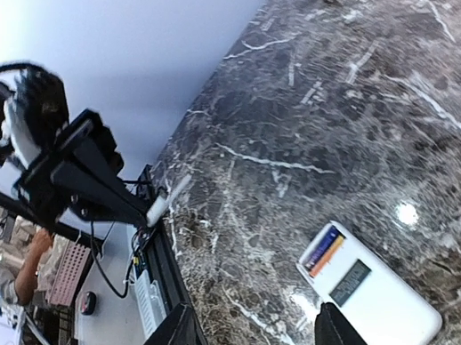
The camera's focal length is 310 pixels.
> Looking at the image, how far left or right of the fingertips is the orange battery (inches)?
right: 2.6 inches
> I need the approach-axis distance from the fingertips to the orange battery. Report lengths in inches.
4.9 inches
